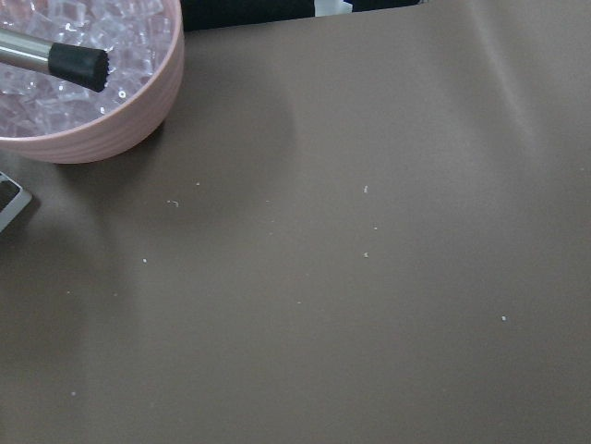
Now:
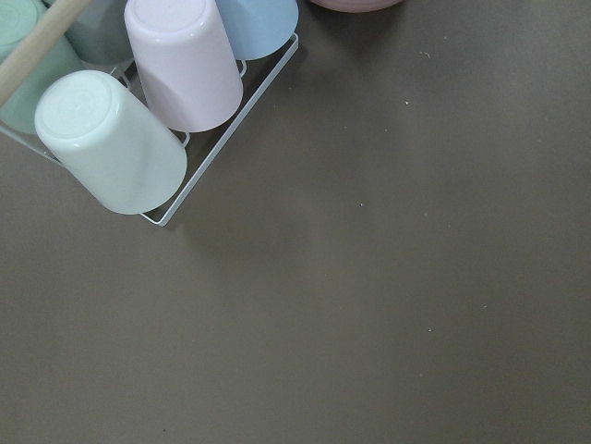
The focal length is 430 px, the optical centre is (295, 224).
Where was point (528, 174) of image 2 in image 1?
[284, 345]
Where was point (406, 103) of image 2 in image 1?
[144, 260]
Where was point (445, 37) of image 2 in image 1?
[199, 182]
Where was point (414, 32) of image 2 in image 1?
[164, 178]
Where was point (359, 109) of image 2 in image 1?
[88, 270]
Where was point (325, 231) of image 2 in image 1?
[20, 433]
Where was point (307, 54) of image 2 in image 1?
[39, 207]
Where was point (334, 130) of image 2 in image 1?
[54, 297]
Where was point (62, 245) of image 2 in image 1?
out of view
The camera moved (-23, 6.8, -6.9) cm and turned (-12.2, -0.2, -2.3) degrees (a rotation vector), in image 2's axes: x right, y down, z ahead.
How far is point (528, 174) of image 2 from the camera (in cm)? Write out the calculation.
In image 1: (284, 345)
Lens distortion: small
Without the rotation = (284, 345) rotated by (12.2, 0.2, 2.3) degrees = (283, 250)
Parallax in x = 283 - 528 = -245 px
Pixels from centre = 283 - 295 = -12 px
Depth = (focal length × move right - pixels from centre × move ahead) / parallax = (430 × (-23) - (-12) × (-6.9)) / (-245) = (-9890 - 82.8) / (-245) = -9972.8 / (-245) = 40.7 cm
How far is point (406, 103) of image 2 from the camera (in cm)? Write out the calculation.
In image 1: (144, 260)
Lens distortion: small
Without the rotation = (144, 260) rotated by (12.2, 0.2, 2.3) degrees = (145, 162)
Parallax in x = 145 - 406 = -261 px
Pixels from centre = 145 - 295 = -150 px
Depth = (focal length × move right - pixels from centre × move ahead) / parallax = (430 × (-23) - (-150) × (-6.9)) / (-261) = (-9890 - 1035) / (-261) = -10925 / (-261) = 41.9 cm
